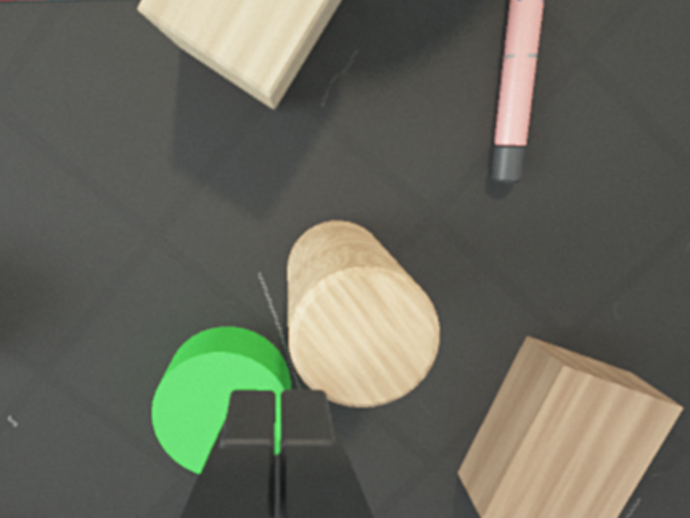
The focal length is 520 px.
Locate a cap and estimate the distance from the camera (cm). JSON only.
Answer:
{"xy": [208, 388], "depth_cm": 14.3}

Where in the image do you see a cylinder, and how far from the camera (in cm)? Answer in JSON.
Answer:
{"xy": [356, 317], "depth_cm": 10.1}

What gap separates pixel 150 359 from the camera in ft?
0.528

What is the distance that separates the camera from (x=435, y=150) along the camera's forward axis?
6.16 inches

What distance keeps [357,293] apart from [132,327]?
0.092m

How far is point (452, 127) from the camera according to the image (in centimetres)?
15.6

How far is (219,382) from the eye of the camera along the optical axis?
14.3 centimetres

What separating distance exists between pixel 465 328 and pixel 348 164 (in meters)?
0.064

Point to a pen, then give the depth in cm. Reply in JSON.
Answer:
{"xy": [523, 28], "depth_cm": 14.4}

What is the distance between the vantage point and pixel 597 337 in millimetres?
176

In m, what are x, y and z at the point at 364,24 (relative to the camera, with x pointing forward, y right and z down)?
(0.146, 0.005, -0.065)

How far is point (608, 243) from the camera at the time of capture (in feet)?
0.554

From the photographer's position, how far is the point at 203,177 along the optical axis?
5.92 inches

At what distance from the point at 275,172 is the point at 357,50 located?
41mm

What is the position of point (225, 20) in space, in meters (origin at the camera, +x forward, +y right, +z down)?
(0.102, -0.024, -0.048)

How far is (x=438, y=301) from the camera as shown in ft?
0.548

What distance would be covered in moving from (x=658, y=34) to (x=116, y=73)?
151mm
